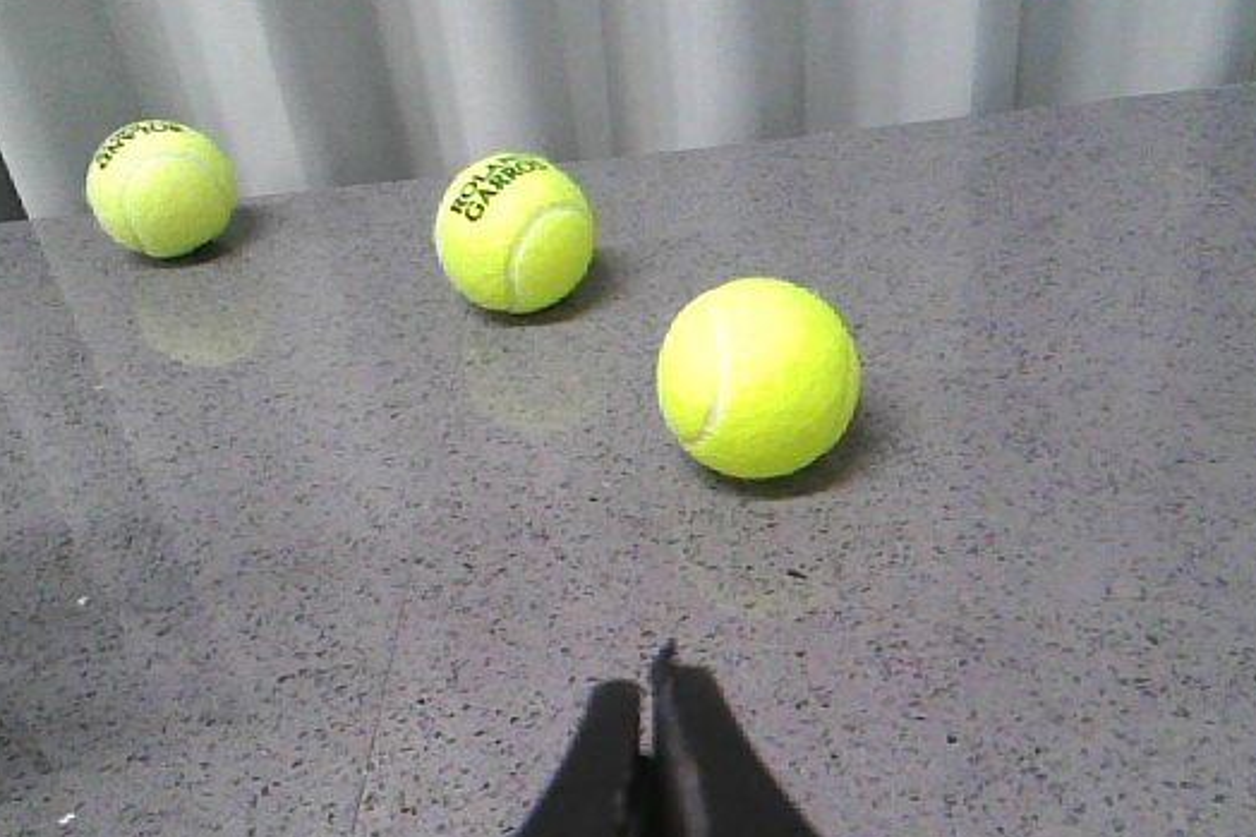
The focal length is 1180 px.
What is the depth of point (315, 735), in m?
0.329
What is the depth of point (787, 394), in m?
0.367
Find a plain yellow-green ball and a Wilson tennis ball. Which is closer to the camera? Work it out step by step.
Plain yellow-green ball: at (761, 358), depth ≈ 36.7 cm
Wilson tennis ball: at (514, 233), depth ≈ 47.6 cm
Comparison: 36.7 < 47.6
Closer to the camera: plain yellow-green ball
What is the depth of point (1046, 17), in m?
0.652
